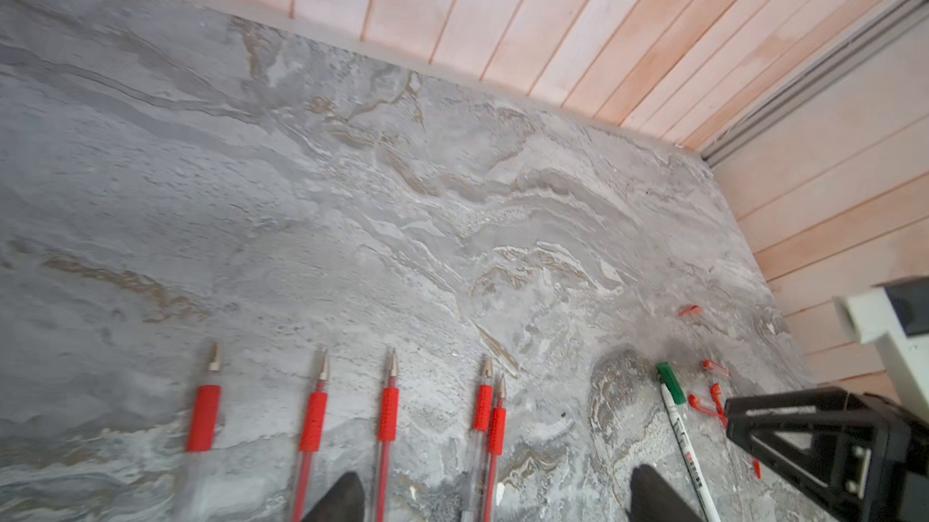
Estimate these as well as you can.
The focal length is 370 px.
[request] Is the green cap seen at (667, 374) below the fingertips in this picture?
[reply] no
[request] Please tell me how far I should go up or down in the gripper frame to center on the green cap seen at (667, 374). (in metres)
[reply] down by 0.170 metres
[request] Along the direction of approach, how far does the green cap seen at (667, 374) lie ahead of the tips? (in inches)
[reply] 9.2 inches
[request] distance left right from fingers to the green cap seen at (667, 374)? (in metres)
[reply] right by 0.173 metres
